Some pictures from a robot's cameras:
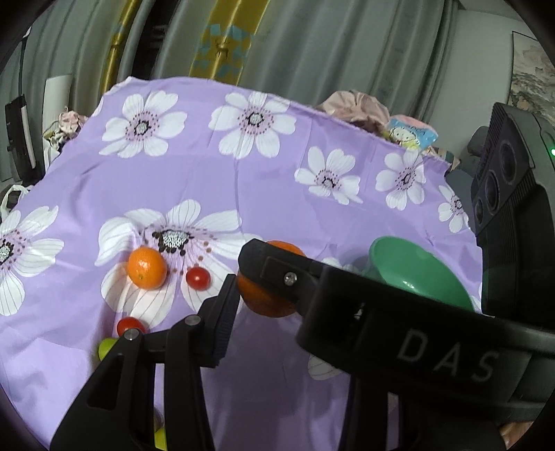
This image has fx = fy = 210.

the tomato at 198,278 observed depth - 21.0 cm
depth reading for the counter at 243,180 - 47.4 cm
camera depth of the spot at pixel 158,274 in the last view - 18.5 cm
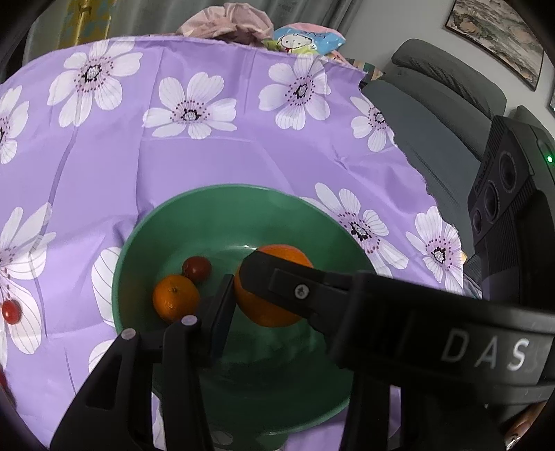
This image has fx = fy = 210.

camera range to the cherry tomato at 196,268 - 18.3 cm
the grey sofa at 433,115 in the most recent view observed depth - 52.1 cm
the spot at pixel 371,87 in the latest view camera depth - 62.0 cm
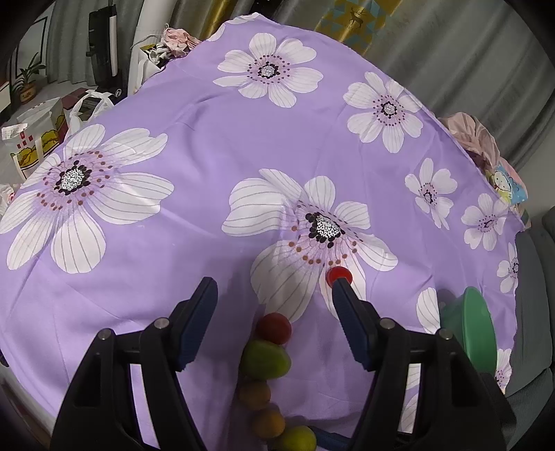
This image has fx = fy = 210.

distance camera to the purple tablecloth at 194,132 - 26.2 cm
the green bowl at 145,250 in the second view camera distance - 13.9 cm
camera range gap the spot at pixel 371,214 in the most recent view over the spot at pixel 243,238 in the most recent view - 13.2 cm
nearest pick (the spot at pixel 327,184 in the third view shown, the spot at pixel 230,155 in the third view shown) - the spot at pixel 230,155 in the third view shown
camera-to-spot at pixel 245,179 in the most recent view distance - 24.9 cm
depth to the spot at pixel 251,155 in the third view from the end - 55.1 cm
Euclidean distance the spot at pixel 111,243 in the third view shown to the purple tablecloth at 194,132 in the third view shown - 19.0 cm
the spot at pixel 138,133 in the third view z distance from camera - 22.2 cm
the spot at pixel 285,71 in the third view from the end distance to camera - 83.8 cm
